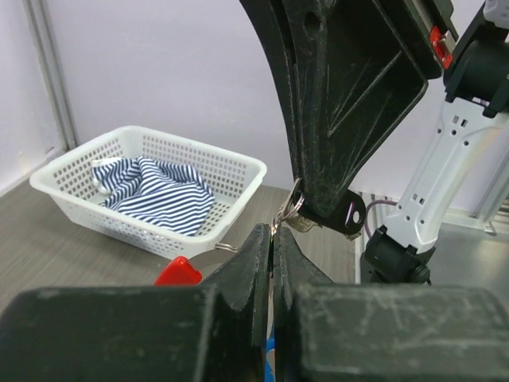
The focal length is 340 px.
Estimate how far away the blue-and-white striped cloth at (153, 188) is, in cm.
66.4
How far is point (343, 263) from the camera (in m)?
0.628
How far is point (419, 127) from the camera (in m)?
0.712
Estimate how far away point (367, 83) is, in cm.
15.4
